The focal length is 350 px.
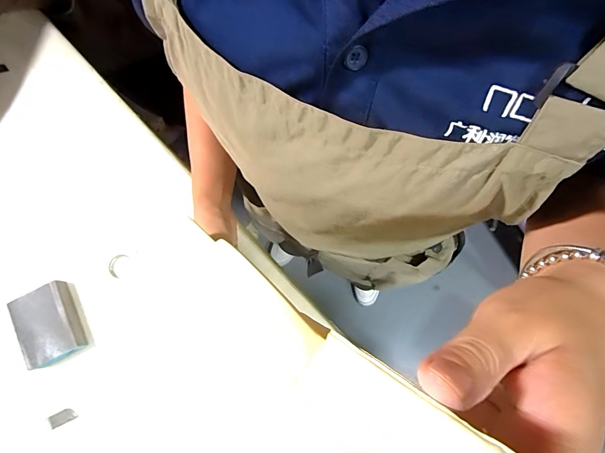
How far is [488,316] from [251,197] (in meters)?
0.359

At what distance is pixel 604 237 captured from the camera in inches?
7.80

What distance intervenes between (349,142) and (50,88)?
627 millimetres

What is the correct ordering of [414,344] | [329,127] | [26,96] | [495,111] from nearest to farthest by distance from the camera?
[495,111] < [329,127] < [26,96] < [414,344]

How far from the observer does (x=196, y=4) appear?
0.610 feet

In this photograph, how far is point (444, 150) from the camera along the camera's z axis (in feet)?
0.551

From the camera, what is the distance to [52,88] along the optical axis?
591mm

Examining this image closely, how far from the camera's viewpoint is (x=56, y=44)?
1.916 feet

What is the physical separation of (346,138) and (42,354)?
501mm

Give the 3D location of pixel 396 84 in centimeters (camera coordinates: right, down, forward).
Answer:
(4.4, -6.6, 16.4)

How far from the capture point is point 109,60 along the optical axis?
2.468 feet

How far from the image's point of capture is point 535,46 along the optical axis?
0.442 feet

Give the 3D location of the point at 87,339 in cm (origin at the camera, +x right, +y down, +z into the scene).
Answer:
(-28.8, 15.2, 48.0)

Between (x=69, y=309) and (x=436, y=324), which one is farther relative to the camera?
(x=436, y=324)

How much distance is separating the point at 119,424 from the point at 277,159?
1.441 ft

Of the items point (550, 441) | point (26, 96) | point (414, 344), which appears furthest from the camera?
point (414, 344)

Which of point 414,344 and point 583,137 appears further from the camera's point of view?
point 414,344

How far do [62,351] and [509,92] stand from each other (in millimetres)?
551

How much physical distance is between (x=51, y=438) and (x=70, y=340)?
12.6 cm

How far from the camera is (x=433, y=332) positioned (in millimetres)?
1191

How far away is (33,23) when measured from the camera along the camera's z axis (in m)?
0.587

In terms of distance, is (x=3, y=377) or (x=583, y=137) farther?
(x=3, y=377)

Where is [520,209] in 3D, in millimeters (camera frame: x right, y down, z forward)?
(132, -10, 214)
